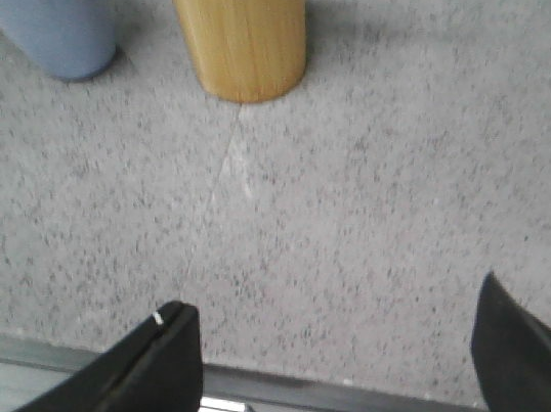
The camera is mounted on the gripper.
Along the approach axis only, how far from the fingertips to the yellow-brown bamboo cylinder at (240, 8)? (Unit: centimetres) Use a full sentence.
In the gripper's forward direction, the gap from the tips to the yellow-brown bamboo cylinder at (240, 8) measures 19.9 centimetres.
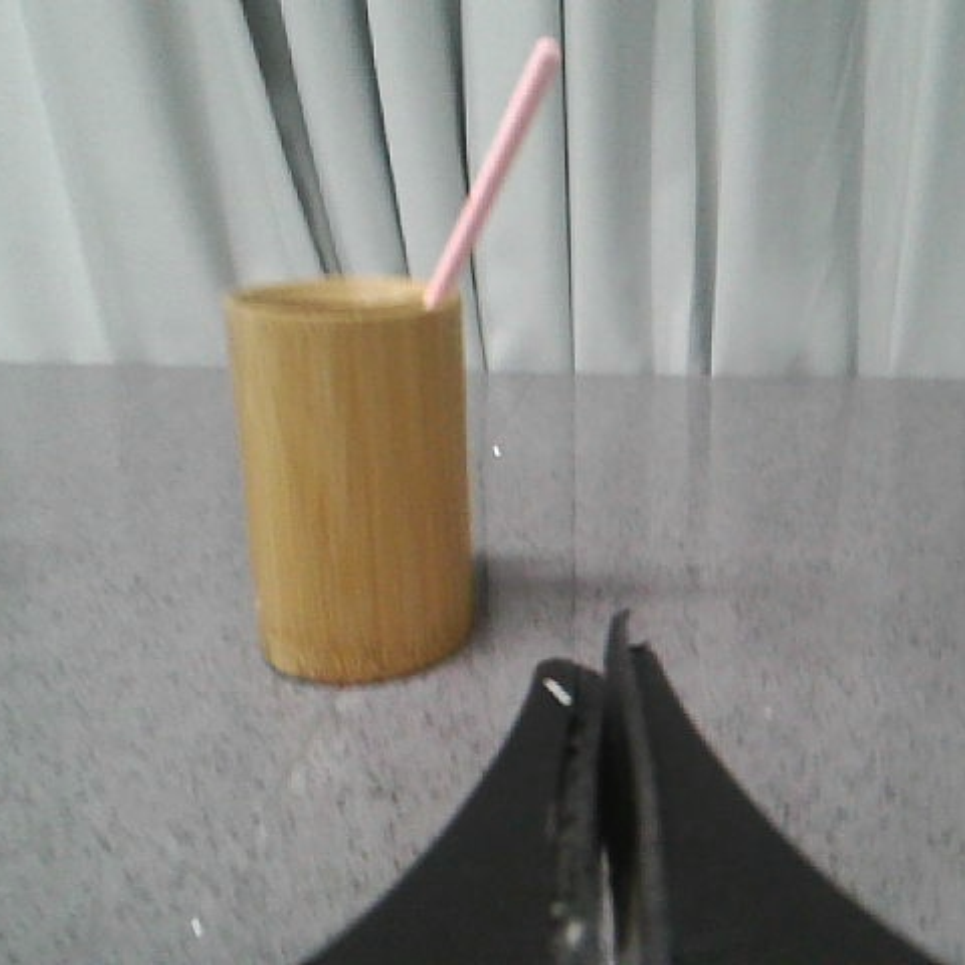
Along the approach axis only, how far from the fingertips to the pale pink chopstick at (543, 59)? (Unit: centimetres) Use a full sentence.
In the gripper's forward direction, the gap from the tips to the pale pink chopstick at (543, 59) measures 23.2 centimetres.
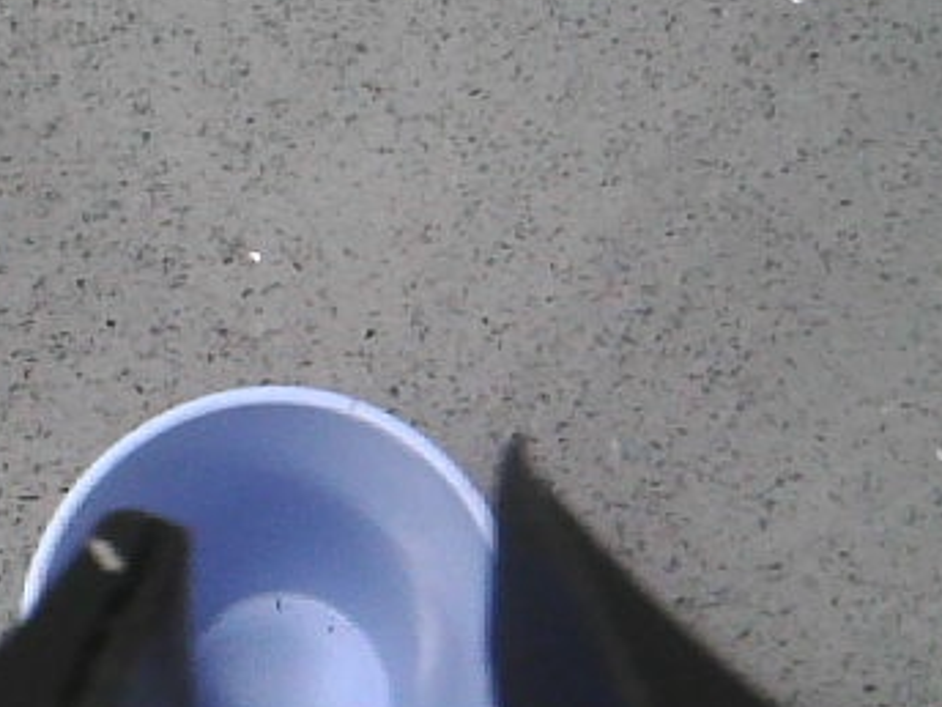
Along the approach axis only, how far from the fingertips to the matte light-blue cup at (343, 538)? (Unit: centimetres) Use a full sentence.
In the gripper's forward direction, the gap from the tips to the matte light-blue cup at (343, 538) measures 13.7 centimetres.
